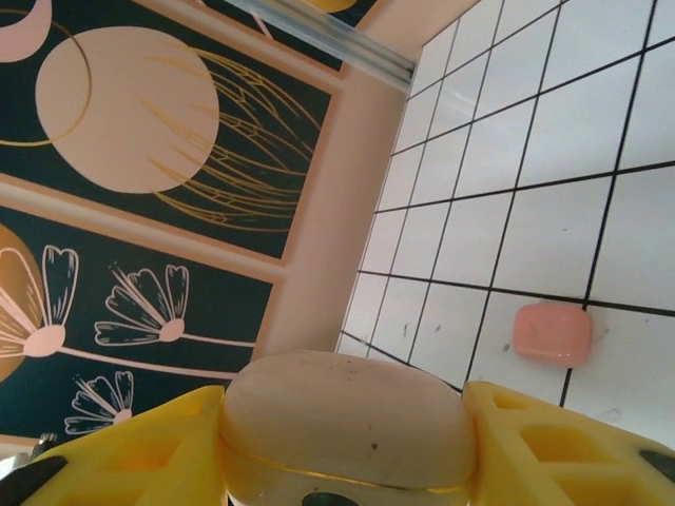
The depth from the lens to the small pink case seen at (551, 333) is 29.7 cm.
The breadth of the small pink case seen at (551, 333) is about 5.5 cm.
